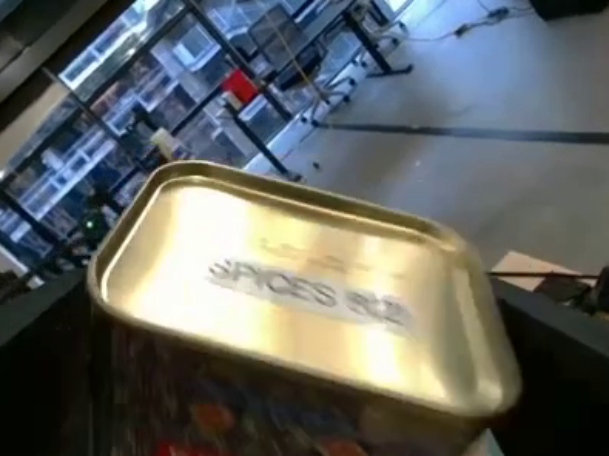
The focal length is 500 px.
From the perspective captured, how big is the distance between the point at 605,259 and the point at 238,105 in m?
3.301

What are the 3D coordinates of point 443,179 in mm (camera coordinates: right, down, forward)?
(749, -272, 2910)

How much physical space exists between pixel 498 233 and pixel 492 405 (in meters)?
2.359

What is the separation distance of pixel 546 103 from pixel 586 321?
3.028 metres

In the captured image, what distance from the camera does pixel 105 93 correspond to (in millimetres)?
4293

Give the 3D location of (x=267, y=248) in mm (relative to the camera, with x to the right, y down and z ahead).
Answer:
(-7, 4, 97)

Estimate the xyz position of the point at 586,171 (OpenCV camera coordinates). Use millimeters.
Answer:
(1139, -234, 2233)

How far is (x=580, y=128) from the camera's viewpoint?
246.3cm

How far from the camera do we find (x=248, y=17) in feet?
14.763

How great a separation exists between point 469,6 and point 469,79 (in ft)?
4.238

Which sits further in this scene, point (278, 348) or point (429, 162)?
point (429, 162)

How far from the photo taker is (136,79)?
4332mm

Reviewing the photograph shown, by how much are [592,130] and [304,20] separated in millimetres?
2987

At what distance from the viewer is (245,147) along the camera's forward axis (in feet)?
15.325

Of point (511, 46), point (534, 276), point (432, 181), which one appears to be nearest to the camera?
point (534, 276)

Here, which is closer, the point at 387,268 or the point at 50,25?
the point at 387,268

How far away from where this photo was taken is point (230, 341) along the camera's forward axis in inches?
3.28

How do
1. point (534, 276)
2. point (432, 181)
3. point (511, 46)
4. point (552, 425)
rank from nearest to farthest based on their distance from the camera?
point (552, 425) → point (534, 276) → point (432, 181) → point (511, 46)

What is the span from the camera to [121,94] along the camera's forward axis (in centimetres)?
432.6

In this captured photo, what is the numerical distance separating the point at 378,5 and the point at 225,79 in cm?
162.9

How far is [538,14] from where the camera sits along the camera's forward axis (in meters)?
3.495

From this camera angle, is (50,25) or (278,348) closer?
(278,348)

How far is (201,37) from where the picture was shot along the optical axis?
14.500 ft
